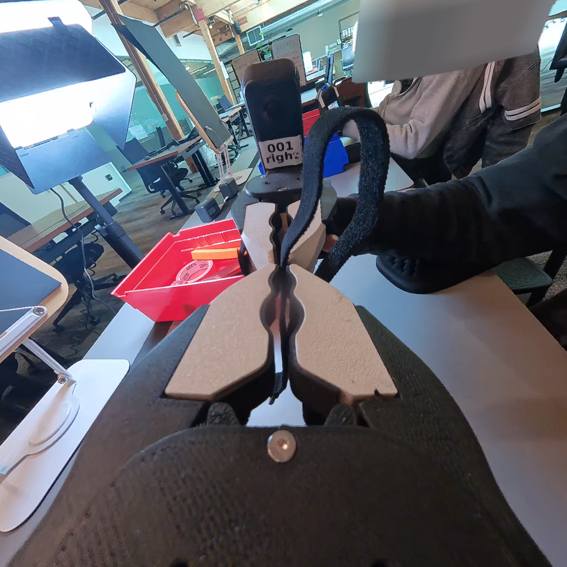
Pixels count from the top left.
How far off is the spot at (116, 270) from whoever took this picture in inches? A rough figure will do. Reply in plain English.
Close to 104 inches.

Camera distance of the spot at (428, 118) in inches? A rough figure will do. Reply in plain English.
30 inches or so.

How far into the scene is the spot at (431, 284), counting from the camera in inches? A rough figure will do. Reply in plain English.
About 14 inches.

What's the camera depth reading for the spot at (31, 40) in inches? A rough figure will do. Reply in plain English.
It's 12 inches away.

